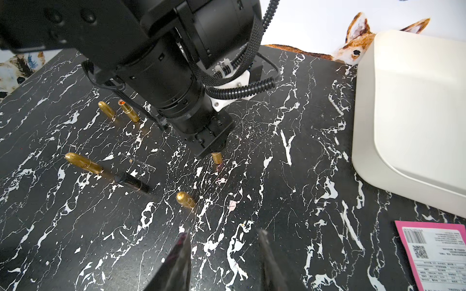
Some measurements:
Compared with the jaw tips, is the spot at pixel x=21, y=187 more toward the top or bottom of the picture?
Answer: top
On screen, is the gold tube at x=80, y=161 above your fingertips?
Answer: yes
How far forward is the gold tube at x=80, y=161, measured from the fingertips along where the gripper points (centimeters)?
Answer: 19 cm
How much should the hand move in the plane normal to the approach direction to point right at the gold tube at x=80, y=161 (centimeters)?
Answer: 27 cm to the left, 7 cm down
